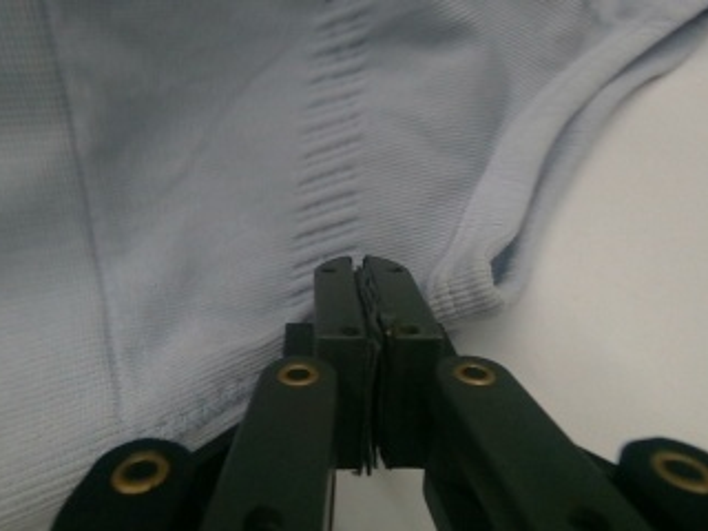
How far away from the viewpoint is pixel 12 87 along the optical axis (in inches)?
4.53

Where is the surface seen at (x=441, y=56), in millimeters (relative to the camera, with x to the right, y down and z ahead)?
(32, -78, 181)

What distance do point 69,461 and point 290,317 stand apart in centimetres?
5.5

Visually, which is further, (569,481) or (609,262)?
(609,262)

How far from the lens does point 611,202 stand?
0.513 feet

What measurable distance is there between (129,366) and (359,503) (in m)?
0.06

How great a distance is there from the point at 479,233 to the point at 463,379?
83mm

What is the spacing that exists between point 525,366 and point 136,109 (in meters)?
0.13

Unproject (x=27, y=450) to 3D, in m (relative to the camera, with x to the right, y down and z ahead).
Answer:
(-0.061, 0.035, 0.085)

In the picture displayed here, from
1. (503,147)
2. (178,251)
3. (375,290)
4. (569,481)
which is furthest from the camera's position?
(503,147)

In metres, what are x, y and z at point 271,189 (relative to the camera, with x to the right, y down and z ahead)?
(-0.025, -0.023, 0.144)

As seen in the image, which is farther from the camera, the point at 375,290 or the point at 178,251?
the point at 178,251

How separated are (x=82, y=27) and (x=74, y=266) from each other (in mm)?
67

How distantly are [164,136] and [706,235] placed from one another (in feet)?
0.54

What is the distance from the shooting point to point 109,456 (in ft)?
0.19

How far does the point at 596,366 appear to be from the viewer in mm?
125

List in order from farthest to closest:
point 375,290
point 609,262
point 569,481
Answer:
point 609,262 > point 375,290 > point 569,481

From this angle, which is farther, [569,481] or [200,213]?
[200,213]

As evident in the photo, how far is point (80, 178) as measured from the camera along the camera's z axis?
12.1 cm

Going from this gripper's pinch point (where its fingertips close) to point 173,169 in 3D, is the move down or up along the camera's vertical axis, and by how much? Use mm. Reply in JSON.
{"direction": "up", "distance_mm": 37}

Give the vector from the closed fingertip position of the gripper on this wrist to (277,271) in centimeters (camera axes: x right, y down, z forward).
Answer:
(-2.0, -0.7, 1.5)

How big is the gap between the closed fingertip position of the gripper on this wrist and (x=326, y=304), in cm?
2.4

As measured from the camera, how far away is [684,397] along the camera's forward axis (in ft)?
0.40

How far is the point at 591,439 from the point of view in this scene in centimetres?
10.9

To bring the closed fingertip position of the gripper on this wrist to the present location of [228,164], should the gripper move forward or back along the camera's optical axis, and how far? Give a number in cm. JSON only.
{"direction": "forward", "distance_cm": 3.3}

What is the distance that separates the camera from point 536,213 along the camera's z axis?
0.16 meters

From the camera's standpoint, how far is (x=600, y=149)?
6.71 inches
